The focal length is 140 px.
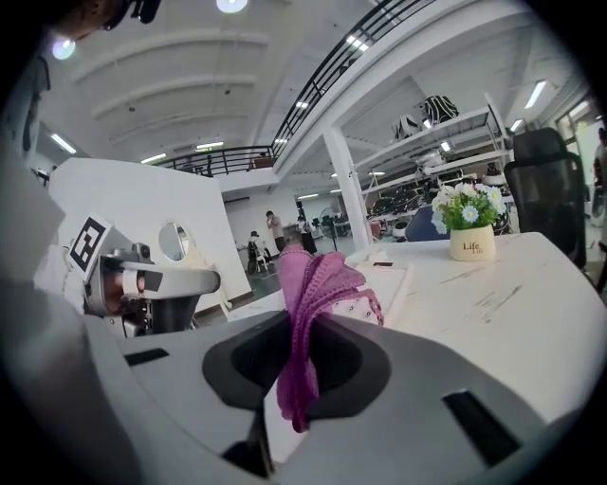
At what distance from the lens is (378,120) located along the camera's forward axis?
2231 mm

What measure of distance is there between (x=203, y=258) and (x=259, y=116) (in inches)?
208.92

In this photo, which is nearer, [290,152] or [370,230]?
[370,230]

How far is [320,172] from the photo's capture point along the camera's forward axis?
4.750m

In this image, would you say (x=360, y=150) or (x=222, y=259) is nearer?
(x=222, y=259)

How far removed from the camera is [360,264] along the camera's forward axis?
285 mm

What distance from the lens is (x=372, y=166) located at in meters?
2.162

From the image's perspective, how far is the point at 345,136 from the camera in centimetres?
279.4

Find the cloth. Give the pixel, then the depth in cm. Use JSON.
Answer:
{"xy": [308, 293], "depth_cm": 8.5}

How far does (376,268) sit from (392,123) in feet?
12.582

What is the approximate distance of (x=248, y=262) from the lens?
3.713 meters

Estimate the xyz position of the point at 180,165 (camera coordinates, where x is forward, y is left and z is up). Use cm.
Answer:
(310.5, 350.5, 217.7)

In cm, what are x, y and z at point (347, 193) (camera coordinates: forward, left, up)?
(215.0, -72.2, 74.3)

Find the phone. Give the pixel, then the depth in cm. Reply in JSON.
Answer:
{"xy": [382, 264], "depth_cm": 24.7}

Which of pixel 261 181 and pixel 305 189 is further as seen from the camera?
pixel 305 189

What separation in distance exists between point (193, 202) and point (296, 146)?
7.828 ft

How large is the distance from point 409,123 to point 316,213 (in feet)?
16.121

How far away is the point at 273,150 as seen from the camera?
4280 mm

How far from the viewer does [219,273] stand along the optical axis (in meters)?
2.063
